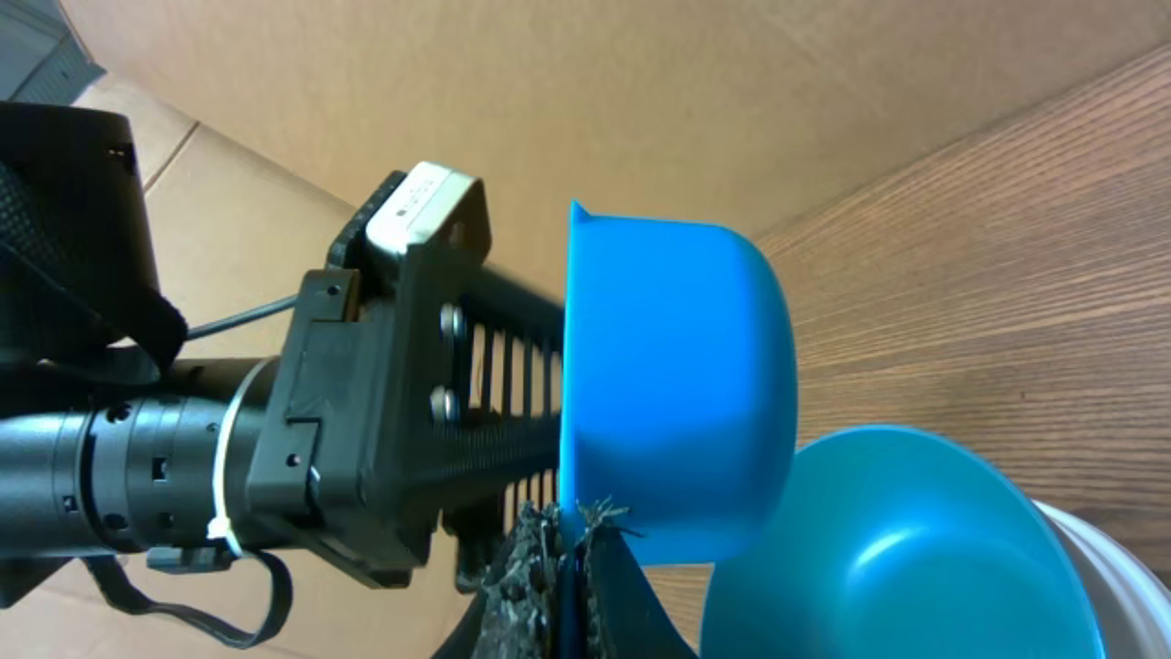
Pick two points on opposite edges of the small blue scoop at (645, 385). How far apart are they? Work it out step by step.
True size ≈ 4.1 cm
Endpoints: (564, 382), (795, 392)
Apparent size = sqrt((795 - 564)^2 + (392 - 382)^2) = 231 px
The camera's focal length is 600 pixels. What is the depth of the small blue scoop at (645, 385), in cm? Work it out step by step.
Distance from the camera = focal length * true size / apparent size = 600 * 4.1 / 231 = 10.6 cm
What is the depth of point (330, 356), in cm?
14.1
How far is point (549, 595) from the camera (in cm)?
6.5
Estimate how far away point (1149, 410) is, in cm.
25.2
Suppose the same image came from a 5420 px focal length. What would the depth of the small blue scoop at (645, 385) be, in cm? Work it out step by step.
Distance from the camera = focal length * true size / apparent size = 5420 * 4.1 / 231 = 96.2 cm
